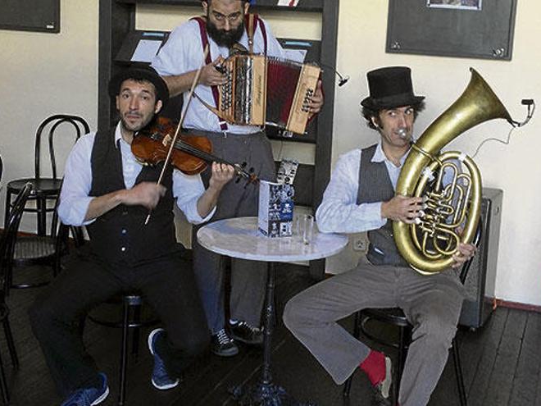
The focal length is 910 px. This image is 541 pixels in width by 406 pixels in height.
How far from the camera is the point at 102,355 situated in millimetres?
3949

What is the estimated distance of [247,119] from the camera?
12.7ft

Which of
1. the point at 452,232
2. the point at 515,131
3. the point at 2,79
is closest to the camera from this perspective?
the point at 452,232

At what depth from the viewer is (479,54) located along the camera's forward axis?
463 cm

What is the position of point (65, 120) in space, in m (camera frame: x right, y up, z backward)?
(-1.23, 0.49, -5.55)

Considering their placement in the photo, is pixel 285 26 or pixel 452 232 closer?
pixel 452 232

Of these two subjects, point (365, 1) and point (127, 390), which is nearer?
point (127, 390)

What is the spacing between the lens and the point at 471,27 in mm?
4612

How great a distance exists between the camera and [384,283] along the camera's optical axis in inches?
129

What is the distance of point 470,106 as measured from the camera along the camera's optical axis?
3101 mm

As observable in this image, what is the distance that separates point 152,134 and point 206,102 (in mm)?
633

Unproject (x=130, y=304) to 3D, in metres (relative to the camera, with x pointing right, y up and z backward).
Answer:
(-0.52, -0.38, -3.41)

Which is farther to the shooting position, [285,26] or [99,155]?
[285,26]

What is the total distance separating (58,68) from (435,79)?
233 centimetres

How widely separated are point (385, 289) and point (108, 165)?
1.12 m

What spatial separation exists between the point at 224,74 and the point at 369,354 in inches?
51.7

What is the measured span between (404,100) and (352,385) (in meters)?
1.19

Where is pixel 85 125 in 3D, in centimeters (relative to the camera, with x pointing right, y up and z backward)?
(-109, 46, -544)

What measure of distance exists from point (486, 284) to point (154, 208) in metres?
1.81

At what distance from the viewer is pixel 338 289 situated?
3265 mm

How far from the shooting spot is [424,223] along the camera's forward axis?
10.3 feet

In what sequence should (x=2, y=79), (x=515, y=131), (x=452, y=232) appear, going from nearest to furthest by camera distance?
(x=452, y=232), (x=515, y=131), (x=2, y=79)

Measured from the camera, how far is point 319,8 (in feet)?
16.1
